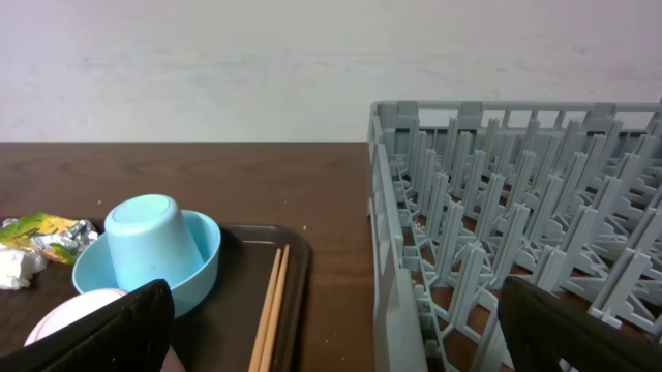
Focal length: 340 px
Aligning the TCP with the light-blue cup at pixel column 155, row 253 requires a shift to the left.
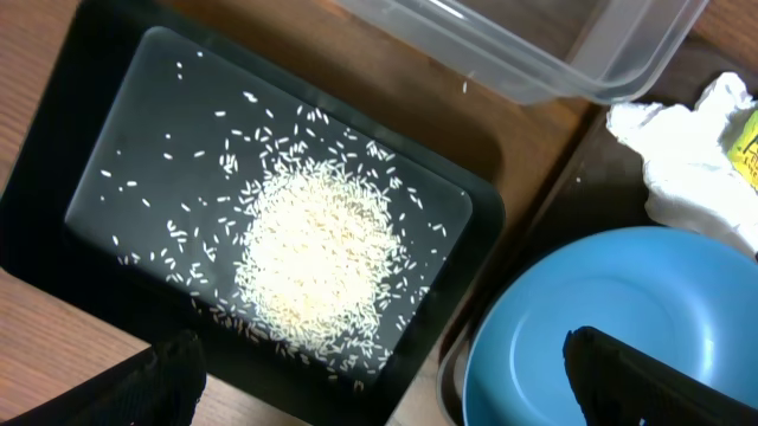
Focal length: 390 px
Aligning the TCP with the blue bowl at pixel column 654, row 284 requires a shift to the right.
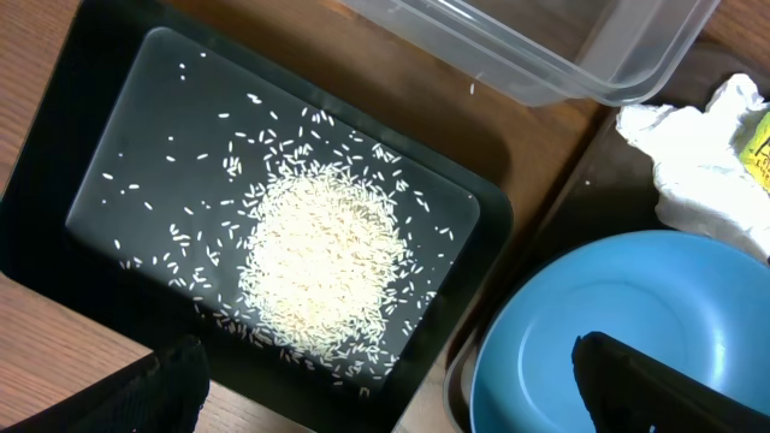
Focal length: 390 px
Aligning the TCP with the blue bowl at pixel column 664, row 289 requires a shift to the right.
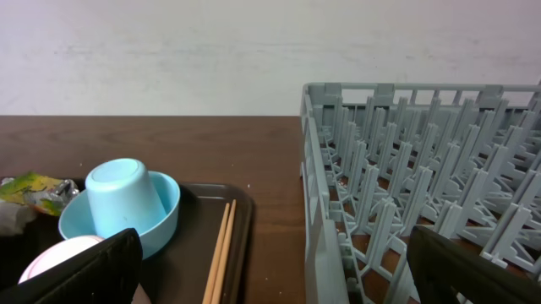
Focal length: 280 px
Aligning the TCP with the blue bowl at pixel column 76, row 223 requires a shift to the left.
